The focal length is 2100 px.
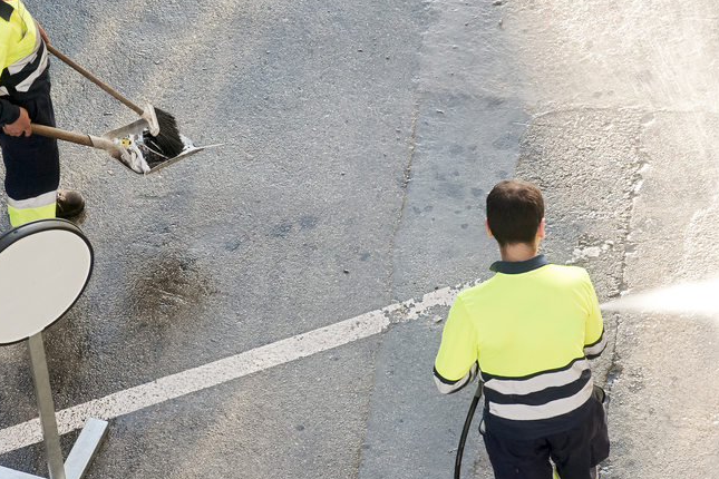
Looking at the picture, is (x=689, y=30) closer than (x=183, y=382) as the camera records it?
No

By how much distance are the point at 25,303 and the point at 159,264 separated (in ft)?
12.8

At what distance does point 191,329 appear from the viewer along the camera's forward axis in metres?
11.1

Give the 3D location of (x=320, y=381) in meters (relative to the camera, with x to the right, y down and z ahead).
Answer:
(-0.20, 0.72, 10.68)

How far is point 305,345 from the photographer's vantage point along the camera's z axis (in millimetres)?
10930

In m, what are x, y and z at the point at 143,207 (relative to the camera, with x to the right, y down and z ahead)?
(-1.24, -0.18, 12.06)

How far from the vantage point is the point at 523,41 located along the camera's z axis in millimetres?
12961

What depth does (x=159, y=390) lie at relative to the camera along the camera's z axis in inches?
423

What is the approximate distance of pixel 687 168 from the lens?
1178 cm

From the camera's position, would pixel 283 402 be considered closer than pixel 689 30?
Yes

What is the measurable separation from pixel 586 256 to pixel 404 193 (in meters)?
1.20

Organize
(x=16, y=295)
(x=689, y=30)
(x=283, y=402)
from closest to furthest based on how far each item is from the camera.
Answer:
(x=16, y=295)
(x=283, y=402)
(x=689, y=30)

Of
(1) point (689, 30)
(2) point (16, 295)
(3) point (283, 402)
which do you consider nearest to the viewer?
(2) point (16, 295)

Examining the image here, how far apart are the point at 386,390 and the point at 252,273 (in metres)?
1.31

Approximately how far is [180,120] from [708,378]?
3.81 m

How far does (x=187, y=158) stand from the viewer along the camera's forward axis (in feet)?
40.6

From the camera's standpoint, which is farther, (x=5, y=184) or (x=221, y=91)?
(x=221, y=91)

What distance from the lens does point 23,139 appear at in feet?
33.6

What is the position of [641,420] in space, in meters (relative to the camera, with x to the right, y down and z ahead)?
(1.36, 0.87, 10.17)

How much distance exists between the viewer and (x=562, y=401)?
8.00 meters

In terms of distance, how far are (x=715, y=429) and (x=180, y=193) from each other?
11.9ft

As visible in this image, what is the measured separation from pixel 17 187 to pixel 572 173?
317 cm

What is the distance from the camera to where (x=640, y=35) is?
12908mm
